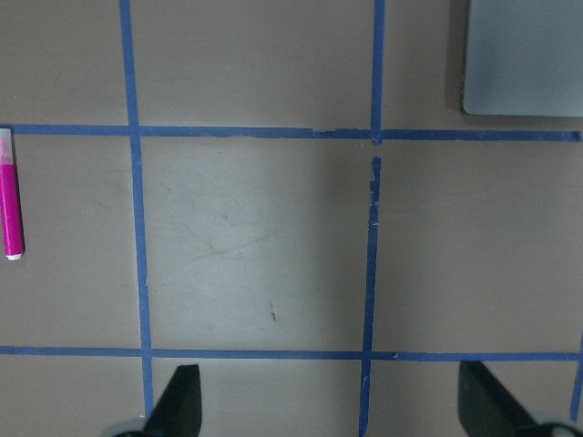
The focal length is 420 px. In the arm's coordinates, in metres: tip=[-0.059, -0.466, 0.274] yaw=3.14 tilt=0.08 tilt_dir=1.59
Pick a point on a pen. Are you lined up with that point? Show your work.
Pen: at (9, 190)
Spot straight below the gripper: (305, 224)
Offset right in the image ≈ -0.297 m
Offset up in the image ≈ 0.040 m
Image right, in the arm's axes = (cos(yaw), sin(yaw)) = (cos(3.14), sin(3.14)) = (-1.000, 0.002)
Image up, in the arm's axes = (-sin(yaw), cos(yaw)) = (-0.002, -1.000)
Move = offset right * image right + offset up * image up = -0.297 * (-1.000, 0.002) + 0.040 * (-0.002, -1.000) = (0.297, -0.041) m
New position = tip + move = (-0.059, -0.466) + (0.297, -0.041) = (0.238, -0.507) m
Length of the move = sqrt(0.297^2 + (-0.041)^2) = 0.300 m
Lined up (within 0.02 m)? 0.300 >= 0.02, so no
